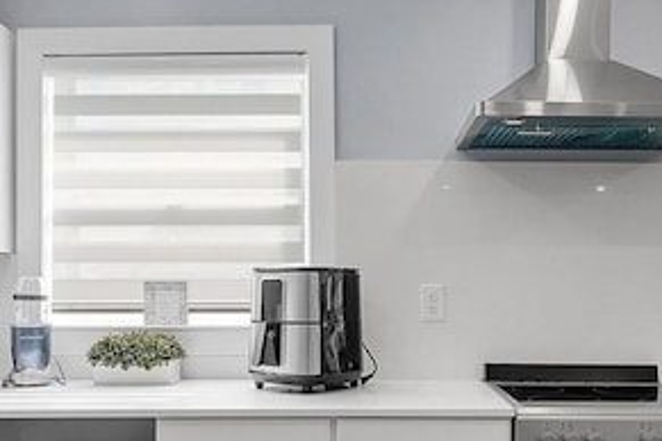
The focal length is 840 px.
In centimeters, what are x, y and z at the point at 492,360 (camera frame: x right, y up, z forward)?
(53, -46, 267)

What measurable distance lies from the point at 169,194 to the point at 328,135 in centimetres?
57

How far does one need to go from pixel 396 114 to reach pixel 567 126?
0.61 m

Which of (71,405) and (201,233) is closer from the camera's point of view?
(71,405)

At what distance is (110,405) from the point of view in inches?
84.2

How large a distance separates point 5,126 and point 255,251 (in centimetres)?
88

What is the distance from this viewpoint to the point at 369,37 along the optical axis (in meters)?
2.80

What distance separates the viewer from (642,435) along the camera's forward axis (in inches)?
78.2

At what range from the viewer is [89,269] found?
283 centimetres

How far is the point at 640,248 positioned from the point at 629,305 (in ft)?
0.62

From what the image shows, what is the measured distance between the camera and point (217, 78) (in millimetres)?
2851

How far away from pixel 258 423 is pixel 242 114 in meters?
1.15

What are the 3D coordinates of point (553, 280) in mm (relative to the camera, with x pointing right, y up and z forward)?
(731, -198, 2685)

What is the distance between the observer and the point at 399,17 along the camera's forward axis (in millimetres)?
2804

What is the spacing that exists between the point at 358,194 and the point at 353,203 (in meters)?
0.03

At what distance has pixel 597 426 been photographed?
1996mm

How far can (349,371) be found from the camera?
2.37 meters

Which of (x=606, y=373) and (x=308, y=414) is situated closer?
(x=308, y=414)

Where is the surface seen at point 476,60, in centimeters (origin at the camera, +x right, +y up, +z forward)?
(48, 52, 277)

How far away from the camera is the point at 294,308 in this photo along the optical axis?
2359mm
